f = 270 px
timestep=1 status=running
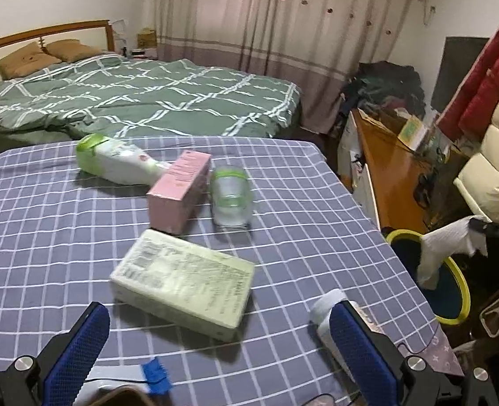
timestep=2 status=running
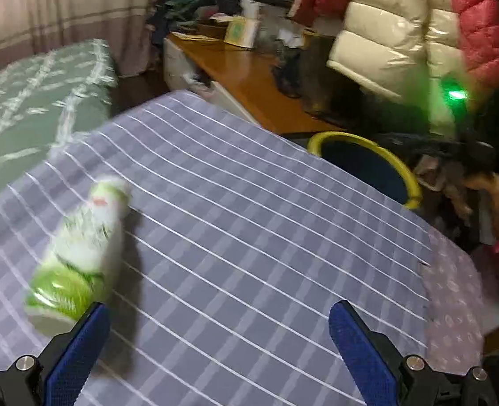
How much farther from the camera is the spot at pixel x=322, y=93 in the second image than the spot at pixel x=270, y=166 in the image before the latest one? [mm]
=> 353 millimetres
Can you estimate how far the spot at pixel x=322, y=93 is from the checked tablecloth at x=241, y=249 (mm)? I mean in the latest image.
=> roughly 742 millimetres
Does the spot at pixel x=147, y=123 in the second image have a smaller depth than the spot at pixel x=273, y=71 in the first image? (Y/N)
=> Y
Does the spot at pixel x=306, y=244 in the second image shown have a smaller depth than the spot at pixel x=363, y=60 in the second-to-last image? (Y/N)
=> Y
